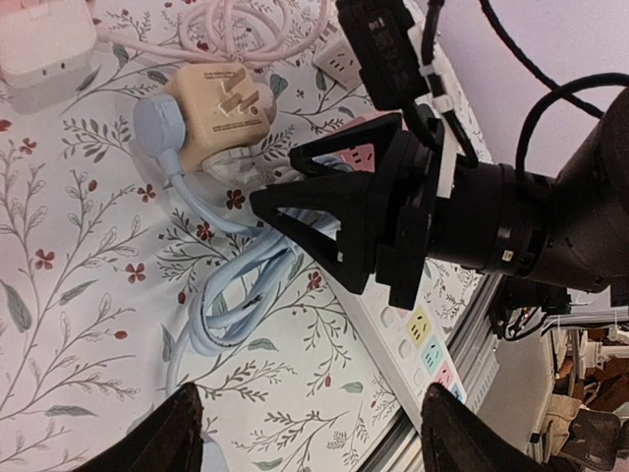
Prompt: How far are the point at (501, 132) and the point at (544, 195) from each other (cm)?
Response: around 57.2 cm

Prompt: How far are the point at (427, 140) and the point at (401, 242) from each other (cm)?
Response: around 5.6 cm

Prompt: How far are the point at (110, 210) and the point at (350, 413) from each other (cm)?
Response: around 26.8 cm

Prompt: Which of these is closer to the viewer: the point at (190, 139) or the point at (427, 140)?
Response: the point at (427, 140)

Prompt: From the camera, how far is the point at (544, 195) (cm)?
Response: around 13.6 cm

